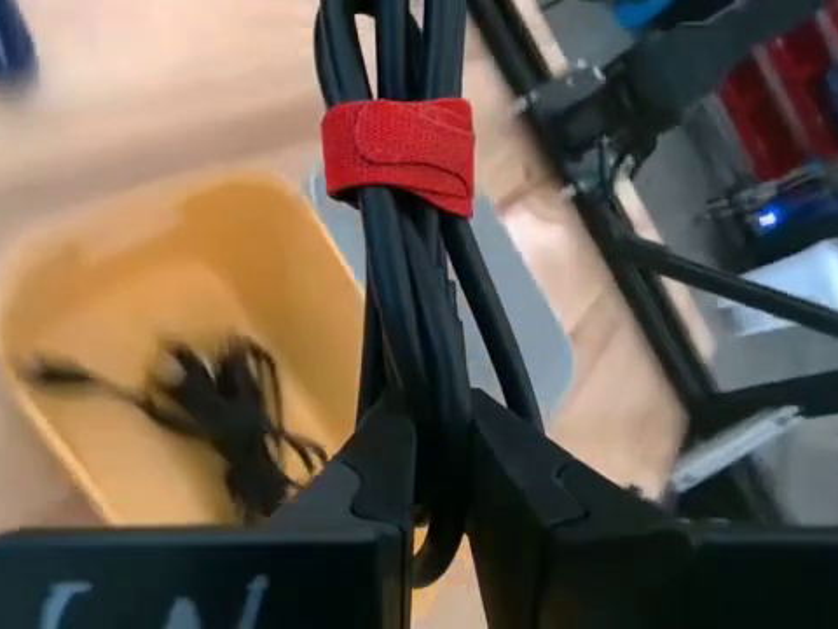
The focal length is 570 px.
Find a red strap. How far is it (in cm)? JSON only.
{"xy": [400, 145], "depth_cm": 9.4}
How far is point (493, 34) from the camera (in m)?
0.620
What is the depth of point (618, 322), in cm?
63.4
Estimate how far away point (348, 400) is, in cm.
30.9
